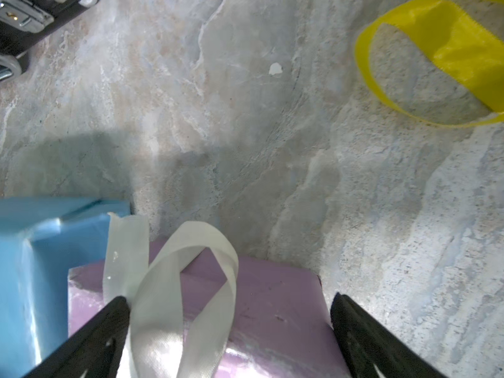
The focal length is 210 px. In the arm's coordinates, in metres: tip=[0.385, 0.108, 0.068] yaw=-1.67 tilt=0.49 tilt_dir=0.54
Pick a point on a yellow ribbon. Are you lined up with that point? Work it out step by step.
Yellow ribbon: pixel (460, 46)
Where the gripper would land: (226, 307)
Gap right in the picture ≈ 0.108 m
Gap up in the picture ≈ 0.118 m
Picture right, in the arm's axes = (cos(yaw), sin(yaw)) = (cos(-1.67), sin(-1.67)) = (-0.099, -0.995)
Picture up, in the arm's axes = (-sin(yaw), cos(yaw)) = (0.995, -0.099)
Move = gap right × picture right + gap up × picture up = 0.108 × (-0.099, -0.995) + 0.118 × (0.995, -0.099) = (0.107, -0.119) m
Goal = tip + move = (0.385, 0.108) + (0.107, -0.119) = (0.492, -0.011) m
Length of the move = √(0.107² + (-0.119)²) = 0.160 m
Lined up (within 0.02 m)? 0.160 ≥ 0.02, so no
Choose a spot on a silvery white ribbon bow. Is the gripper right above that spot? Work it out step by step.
Silvery white ribbon bow: pixel (155, 356)
Where the gripper would land: (226, 307)
Gap right in the picture ≈ -0.024 m
Gap up in the picture ≈ -0.011 m
Picture right, in the arm's axes = (cos(yaw), sin(yaw)) = (cos(-1.67), sin(-1.67)) = (-0.099, -0.995)
Picture up, in the arm's axes = (-sin(yaw), cos(yaw)) = (0.995, -0.099)
Move = gap right × picture right + gap up × picture up = -0.024 × (-0.099, -0.995) + (-0.011) × (0.995, -0.099) = (-0.009, 0.025) m
Goal = tip + move = (0.385, 0.108) + (-0.009, 0.025) = (0.376, 0.133) m
Length of the move = √((-0.009)² + 0.025²) = 0.027 m
Lined up (within 0.02 m)? 0.027 ≥ 0.02, so no
